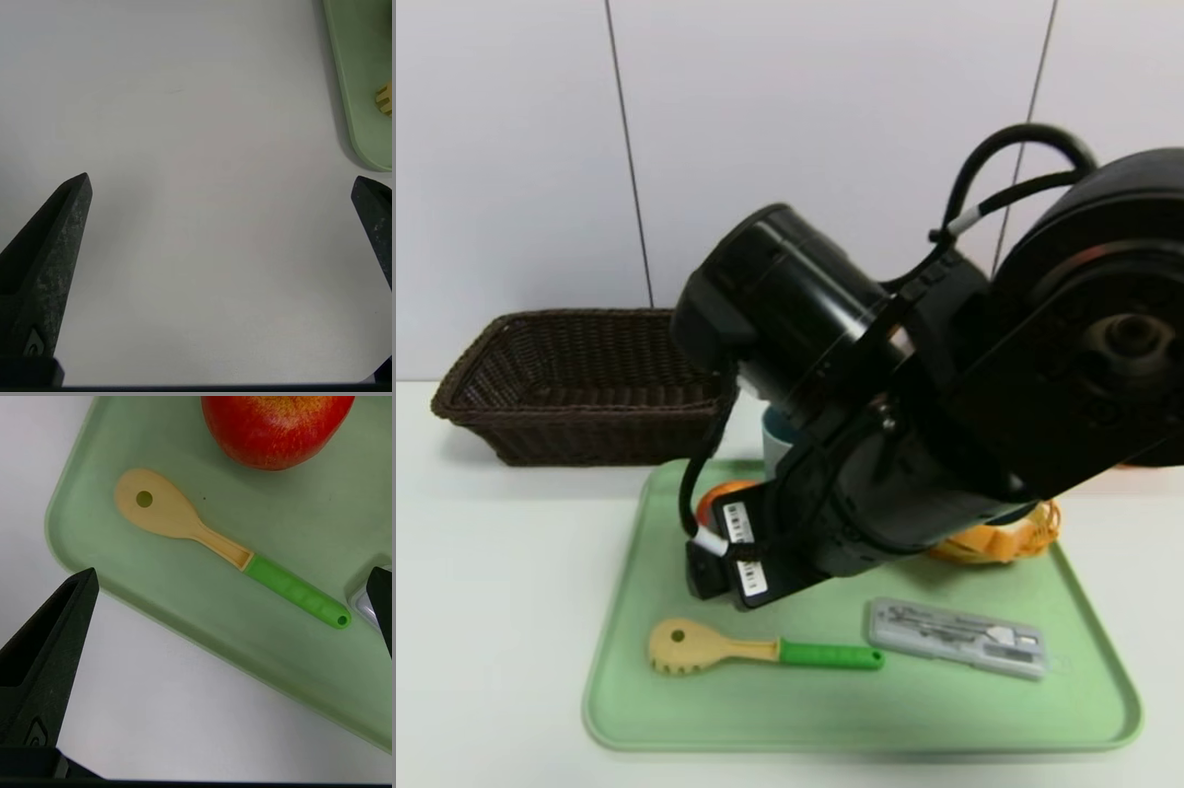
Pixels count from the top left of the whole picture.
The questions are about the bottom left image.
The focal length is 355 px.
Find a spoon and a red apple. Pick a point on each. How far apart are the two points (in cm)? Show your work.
Spoon: at (225, 551), depth ≈ 22.6 cm
Red apple: at (277, 426), depth ≈ 15.7 cm
Difference in the image plane ≈ 5.1 cm
Depth difference = 22.6 - 15.7 = 6.9 cm
Straight-line distance = √(difference in the image plane² + depth difference²) = √(5.1² + 6.9²) = 8.6 cm
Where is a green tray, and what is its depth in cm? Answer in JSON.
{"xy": [186, 609], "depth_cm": 24.3}
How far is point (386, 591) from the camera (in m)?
0.106
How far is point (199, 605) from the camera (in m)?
0.242
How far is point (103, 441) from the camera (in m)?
0.231
